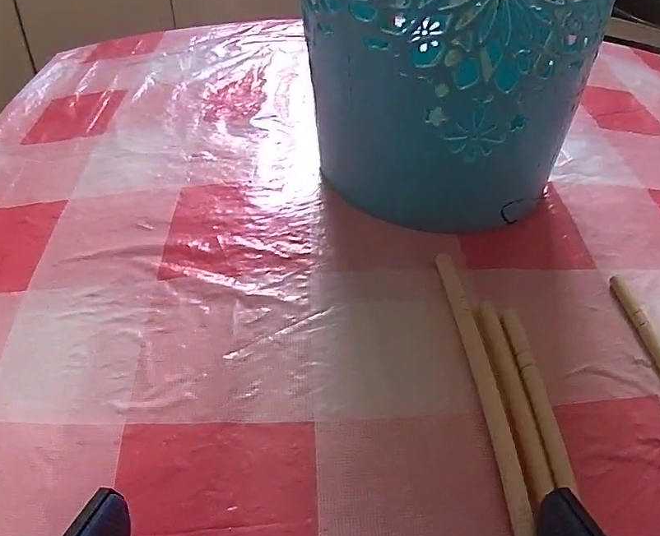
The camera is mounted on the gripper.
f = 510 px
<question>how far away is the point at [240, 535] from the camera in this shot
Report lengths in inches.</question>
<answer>4.3 in</answer>
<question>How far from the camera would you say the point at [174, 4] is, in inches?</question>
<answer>38.6 in</answer>
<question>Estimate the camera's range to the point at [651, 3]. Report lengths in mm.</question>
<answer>825 mm</answer>
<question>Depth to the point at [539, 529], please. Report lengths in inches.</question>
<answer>4.0 in</answer>
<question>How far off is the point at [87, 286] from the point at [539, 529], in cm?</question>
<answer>16.4 cm</answer>
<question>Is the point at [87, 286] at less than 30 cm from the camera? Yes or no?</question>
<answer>yes</answer>
